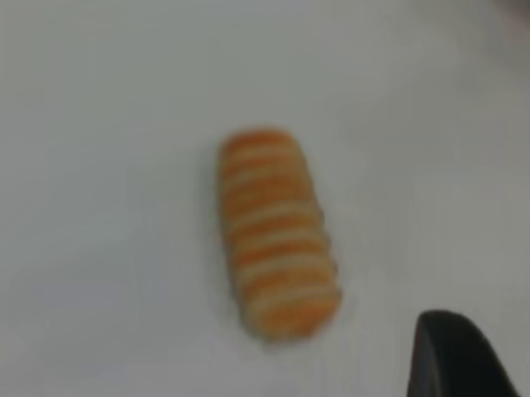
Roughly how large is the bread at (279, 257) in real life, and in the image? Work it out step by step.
Actual size ≈ 14.2 cm
Edges: (246, 131), (301, 337)
Size in the image = √((301 - 246)² + (337 - 131)²) = 213 px
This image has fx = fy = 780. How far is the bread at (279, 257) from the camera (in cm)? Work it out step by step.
Distance = focal length × actual size / size in the image = 780 × 14.2 / 213 = 52.0 cm
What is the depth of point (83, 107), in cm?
58.2
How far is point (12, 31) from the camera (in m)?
0.638
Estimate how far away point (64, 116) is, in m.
0.578
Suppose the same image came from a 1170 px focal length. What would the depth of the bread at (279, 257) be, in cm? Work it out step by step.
Distance = focal length × actual size / size in the image = 1170 × 14.2 / 213 = 78.0 cm
